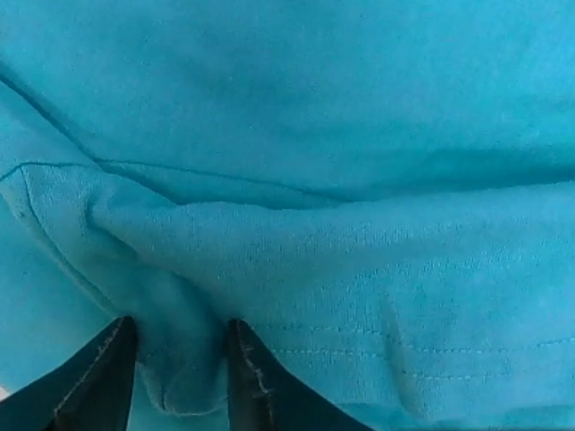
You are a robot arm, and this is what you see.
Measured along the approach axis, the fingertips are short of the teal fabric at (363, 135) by 0.03 m.
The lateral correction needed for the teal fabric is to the right.
